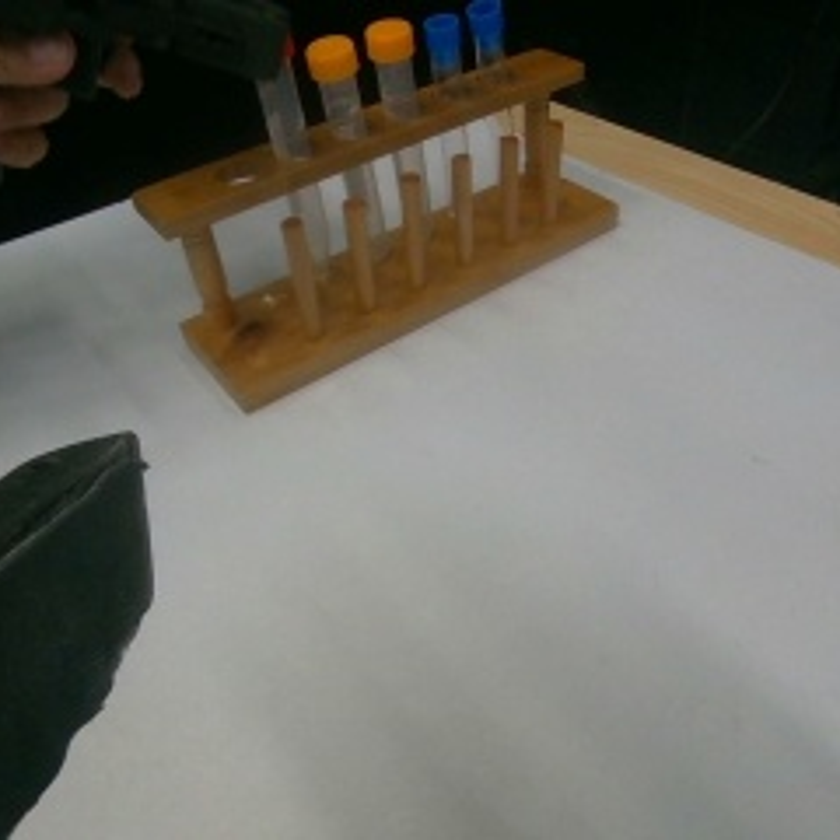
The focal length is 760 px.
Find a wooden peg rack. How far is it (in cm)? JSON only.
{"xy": [274, 337], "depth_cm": 35.9}
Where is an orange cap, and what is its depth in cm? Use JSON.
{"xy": [330, 50], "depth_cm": 32.0}
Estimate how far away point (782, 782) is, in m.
0.22
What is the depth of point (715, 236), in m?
0.43
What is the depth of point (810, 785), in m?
0.21
